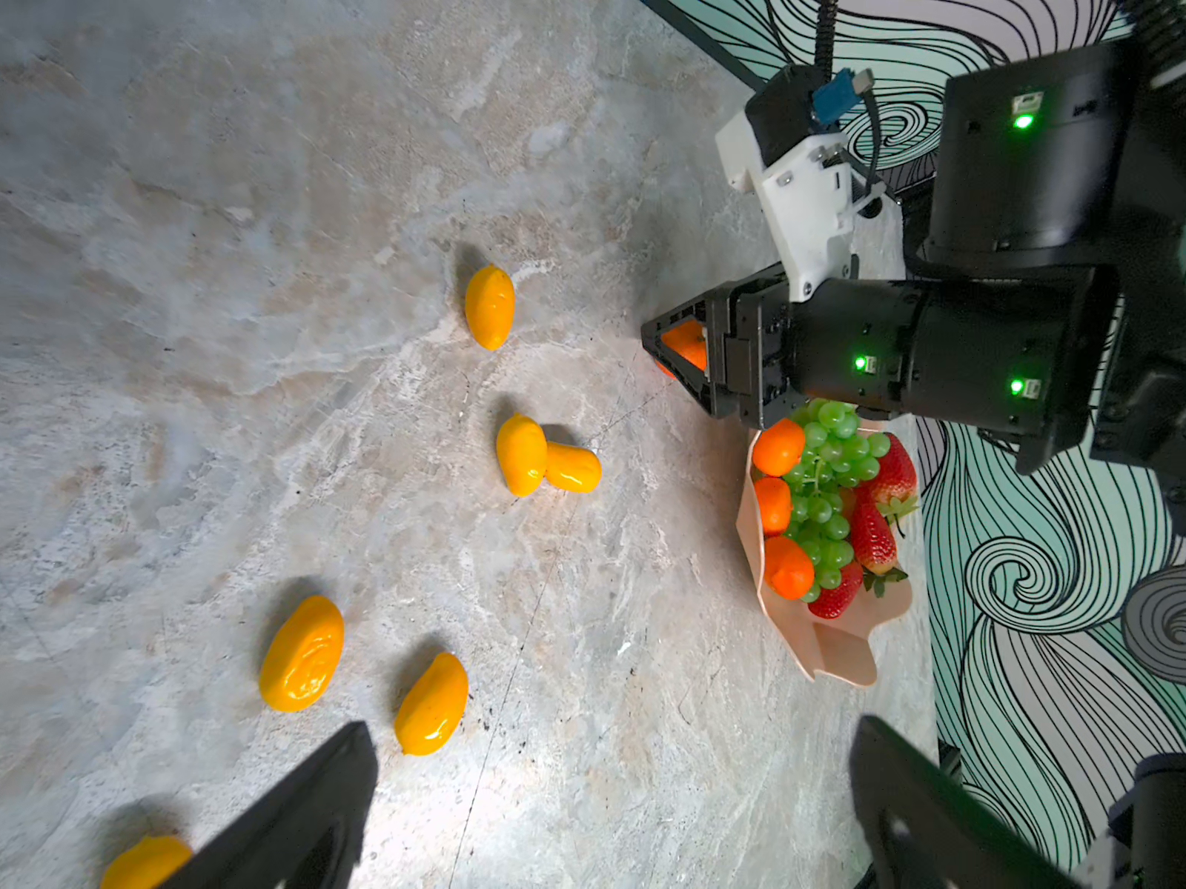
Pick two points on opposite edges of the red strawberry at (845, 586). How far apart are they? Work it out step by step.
True span ≈ 5.1 cm
Edges: (817, 616), (862, 569)
Apparent span = √((862 - 817)² + (616 - 569)²) = 65 px
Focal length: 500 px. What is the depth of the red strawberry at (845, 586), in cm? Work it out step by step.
Distance from the camera = focal length · true span / apparent span = 500 · 5.1 / 65 = 39.2 cm
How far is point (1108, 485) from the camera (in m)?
0.570
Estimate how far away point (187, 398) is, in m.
0.184
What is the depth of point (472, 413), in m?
0.256
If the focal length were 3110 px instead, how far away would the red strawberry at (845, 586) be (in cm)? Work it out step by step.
Distance from the camera = focal length · true span / apparent span = 3110 · 5.1 / 65 = 244.0 cm
